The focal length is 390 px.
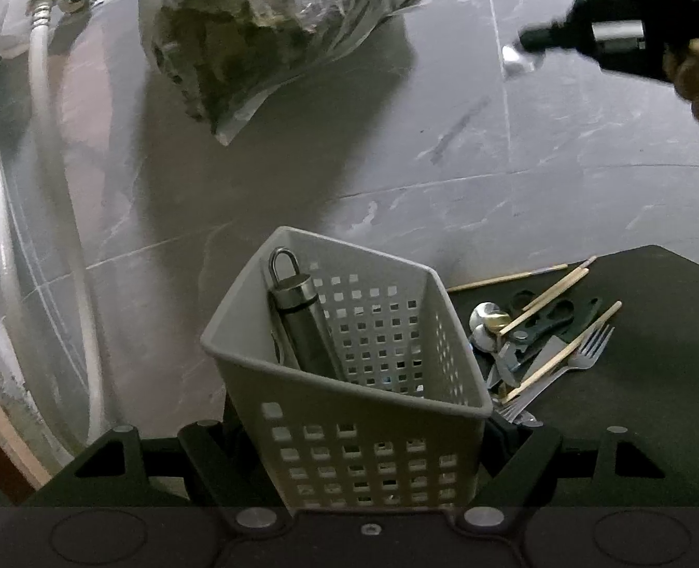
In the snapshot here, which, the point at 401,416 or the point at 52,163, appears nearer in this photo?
the point at 401,416

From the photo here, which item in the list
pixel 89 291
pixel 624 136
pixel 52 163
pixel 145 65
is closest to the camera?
pixel 52 163

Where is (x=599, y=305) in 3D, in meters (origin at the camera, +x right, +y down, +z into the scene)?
(0.285, 0.020, 0.376)

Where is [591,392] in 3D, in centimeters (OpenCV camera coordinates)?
(20.3, 8.9, 27.0)

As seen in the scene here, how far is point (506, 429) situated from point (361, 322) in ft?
0.365

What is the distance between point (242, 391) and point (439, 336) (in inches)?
3.82

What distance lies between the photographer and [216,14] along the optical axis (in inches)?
7.55

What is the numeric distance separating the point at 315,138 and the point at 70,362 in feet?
1.397

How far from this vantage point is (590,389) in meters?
0.274

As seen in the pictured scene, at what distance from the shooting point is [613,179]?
18.40 inches

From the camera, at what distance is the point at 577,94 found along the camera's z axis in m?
0.411

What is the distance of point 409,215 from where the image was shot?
44.0 centimetres

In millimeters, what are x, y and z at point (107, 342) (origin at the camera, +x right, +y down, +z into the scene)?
(-313, 69, 426)

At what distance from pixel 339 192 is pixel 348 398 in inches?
13.60

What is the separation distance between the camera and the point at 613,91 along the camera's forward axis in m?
0.415

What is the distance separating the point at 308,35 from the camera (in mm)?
233

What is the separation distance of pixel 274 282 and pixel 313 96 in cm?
28.4

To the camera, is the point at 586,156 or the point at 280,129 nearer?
the point at 280,129

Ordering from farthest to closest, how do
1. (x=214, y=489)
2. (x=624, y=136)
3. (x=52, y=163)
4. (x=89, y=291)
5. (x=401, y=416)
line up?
(x=624, y=136) → (x=89, y=291) → (x=52, y=163) → (x=401, y=416) → (x=214, y=489)

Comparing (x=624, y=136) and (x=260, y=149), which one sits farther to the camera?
(x=624, y=136)

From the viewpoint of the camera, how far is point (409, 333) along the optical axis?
20.3 centimetres

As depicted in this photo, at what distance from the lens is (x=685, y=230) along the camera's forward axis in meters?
0.530

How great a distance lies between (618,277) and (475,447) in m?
0.481
